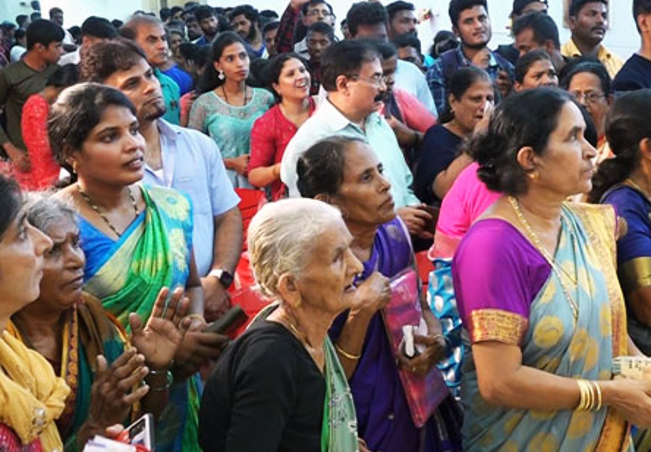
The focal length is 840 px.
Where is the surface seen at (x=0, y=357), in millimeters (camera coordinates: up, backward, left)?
(-212, -1384, 523)

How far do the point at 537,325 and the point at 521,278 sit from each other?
10cm

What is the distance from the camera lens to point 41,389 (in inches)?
55.7

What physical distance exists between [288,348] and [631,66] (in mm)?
2663

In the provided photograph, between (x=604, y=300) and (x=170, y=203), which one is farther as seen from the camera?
(x=170, y=203)

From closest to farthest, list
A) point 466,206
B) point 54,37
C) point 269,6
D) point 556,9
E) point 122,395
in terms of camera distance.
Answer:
point 122,395 < point 466,206 < point 54,37 < point 556,9 < point 269,6

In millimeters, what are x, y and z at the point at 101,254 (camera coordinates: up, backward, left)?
(-66, -1961, 514)

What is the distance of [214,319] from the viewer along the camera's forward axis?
2.28 metres

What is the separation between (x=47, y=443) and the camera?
55.7 inches

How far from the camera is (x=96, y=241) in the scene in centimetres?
197

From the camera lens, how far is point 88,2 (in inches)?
532

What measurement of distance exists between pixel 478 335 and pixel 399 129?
210 centimetres

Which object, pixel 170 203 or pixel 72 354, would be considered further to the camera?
pixel 170 203

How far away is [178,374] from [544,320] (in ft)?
2.70

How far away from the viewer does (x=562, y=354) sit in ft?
5.76

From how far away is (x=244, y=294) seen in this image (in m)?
2.47

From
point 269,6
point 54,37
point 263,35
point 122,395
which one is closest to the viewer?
point 122,395

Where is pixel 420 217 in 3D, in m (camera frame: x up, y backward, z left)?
(0.03, -2.68, -0.30)

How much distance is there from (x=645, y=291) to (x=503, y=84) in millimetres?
2344

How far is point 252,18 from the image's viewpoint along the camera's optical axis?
7254 mm

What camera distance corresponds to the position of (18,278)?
1.30 meters

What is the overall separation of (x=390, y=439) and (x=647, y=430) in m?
0.66
